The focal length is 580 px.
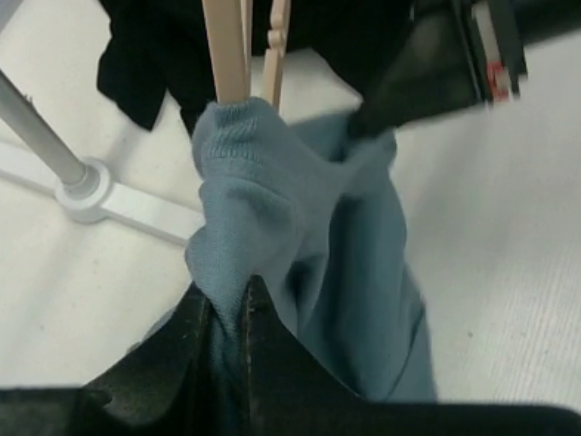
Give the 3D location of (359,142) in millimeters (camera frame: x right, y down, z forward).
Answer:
(40, -44, 339)

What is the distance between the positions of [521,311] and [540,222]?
0.080 metres

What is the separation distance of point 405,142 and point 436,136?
2.9 centimetres

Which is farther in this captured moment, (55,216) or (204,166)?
(55,216)

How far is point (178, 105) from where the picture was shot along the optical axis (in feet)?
1.904

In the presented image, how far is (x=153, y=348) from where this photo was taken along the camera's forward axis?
95 mm

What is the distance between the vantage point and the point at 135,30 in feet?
1.849

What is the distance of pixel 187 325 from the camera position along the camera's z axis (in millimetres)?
106

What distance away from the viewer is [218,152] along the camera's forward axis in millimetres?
142

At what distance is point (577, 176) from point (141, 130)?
1.338 ft

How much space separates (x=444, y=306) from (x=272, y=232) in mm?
367

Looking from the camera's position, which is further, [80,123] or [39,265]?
[80,123]

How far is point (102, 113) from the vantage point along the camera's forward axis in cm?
58.8

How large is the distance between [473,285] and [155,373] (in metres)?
0.437

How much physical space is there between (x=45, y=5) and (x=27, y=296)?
348 millimetres

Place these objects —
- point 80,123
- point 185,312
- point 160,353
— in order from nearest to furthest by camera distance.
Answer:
point 160,353, point 185,312, point 80,123

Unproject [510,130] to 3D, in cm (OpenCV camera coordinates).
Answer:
(19.9, -7.9, 53.3)

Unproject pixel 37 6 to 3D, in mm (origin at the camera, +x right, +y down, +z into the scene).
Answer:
(-295, -246, 652)

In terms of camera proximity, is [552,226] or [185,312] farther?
[552,226]

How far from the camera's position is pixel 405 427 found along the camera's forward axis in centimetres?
3.4

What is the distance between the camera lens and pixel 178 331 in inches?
4.07

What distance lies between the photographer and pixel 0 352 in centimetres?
50.6

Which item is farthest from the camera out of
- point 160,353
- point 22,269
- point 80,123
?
point 80,123
